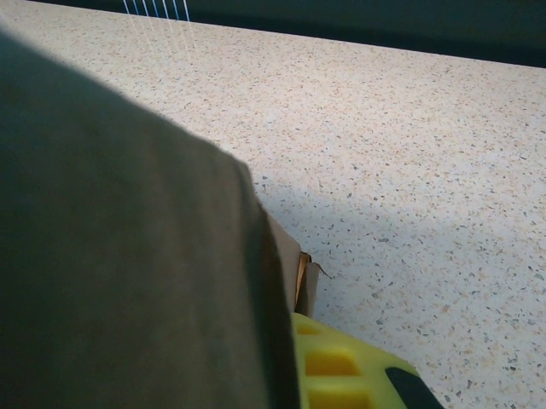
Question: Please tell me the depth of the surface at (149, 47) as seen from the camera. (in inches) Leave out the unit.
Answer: 17.3

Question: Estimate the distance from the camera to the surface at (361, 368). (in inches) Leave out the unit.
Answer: 2.6

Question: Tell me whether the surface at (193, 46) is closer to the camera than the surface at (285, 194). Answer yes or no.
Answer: No

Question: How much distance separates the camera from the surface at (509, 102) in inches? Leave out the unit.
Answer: 13.1

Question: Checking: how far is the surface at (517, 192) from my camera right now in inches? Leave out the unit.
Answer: 10.4

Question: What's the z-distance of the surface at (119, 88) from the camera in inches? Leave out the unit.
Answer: 15.0

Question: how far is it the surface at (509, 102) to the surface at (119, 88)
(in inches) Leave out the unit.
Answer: 16.5

